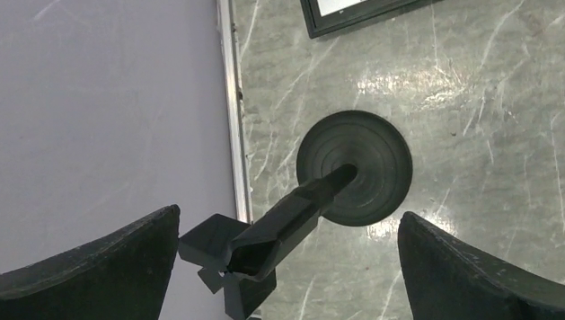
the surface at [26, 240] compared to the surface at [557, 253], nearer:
surface at [26, 240]
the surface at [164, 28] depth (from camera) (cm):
36.5
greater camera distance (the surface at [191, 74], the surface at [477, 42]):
surface at [191, 74]
